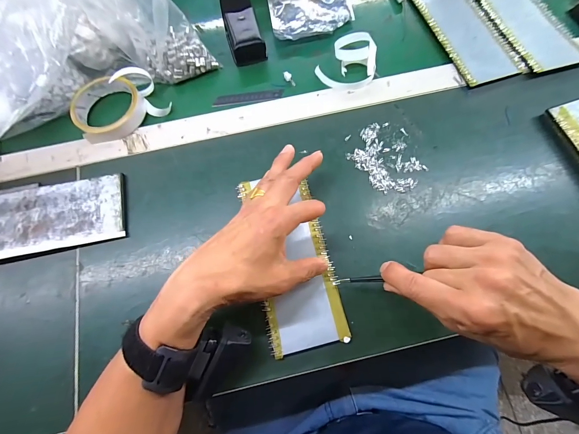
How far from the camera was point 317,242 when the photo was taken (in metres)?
0.313

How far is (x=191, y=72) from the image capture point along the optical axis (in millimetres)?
390

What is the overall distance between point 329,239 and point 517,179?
0.806ft

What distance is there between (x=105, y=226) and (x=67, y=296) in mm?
87

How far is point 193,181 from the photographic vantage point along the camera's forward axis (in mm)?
347

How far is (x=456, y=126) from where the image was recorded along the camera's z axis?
36.0 cm

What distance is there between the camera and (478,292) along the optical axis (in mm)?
189

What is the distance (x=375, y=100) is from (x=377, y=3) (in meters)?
0.191

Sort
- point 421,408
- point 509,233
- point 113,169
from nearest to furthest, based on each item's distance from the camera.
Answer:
1. point 509,233
2. point 113,169
3. point 421,408

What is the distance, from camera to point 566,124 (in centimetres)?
33.6

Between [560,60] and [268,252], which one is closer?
[268,252]

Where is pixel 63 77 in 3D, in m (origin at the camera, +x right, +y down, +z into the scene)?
(-0.310, -0.192, 0.373)

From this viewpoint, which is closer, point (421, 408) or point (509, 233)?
point (509, 233)

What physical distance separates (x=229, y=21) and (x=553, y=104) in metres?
0.459

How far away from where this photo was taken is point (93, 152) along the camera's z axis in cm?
36.4

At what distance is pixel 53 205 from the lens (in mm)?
331

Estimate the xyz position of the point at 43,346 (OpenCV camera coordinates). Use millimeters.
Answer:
(-270, 142, 298)

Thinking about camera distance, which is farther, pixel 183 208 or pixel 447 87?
pixel 447 87

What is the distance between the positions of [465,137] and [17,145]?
0.609 meters

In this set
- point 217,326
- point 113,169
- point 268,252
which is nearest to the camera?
point 268,252

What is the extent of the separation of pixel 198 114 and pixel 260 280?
282 millimetres

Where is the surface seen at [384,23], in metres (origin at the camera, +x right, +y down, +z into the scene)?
(0.147, -0.301, 0.423)

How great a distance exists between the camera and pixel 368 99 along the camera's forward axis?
0.374 m
